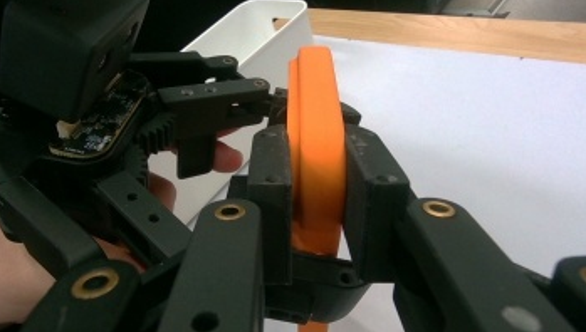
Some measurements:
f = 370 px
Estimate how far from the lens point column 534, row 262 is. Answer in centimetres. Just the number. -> 23.1
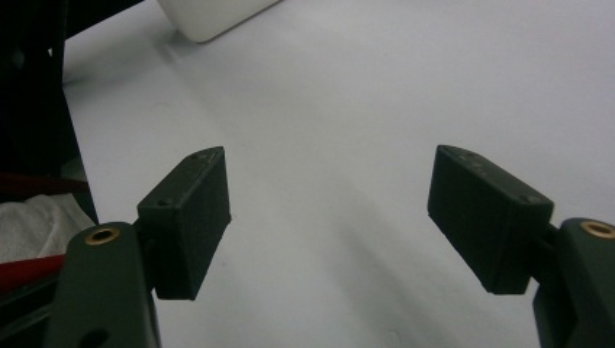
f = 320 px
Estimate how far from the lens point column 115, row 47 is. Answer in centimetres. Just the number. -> 40.8
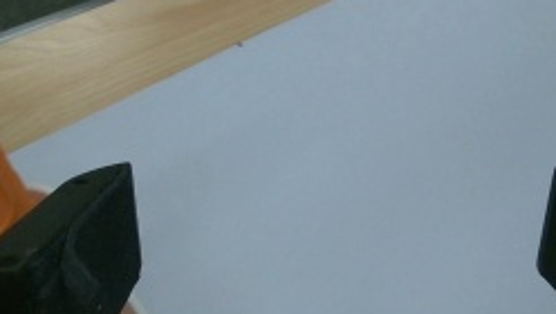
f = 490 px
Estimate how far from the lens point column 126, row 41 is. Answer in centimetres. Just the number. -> 37.4
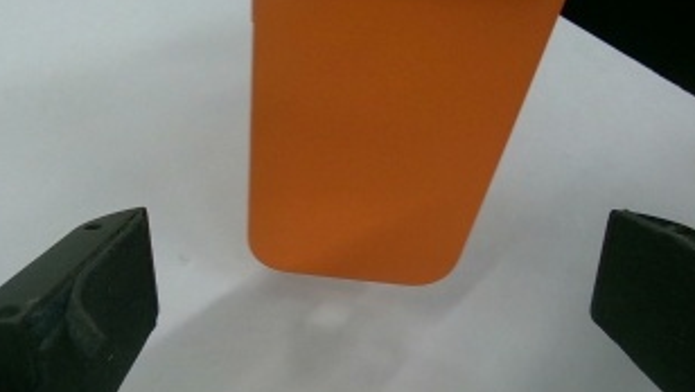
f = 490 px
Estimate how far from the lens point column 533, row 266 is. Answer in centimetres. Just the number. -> 23.9
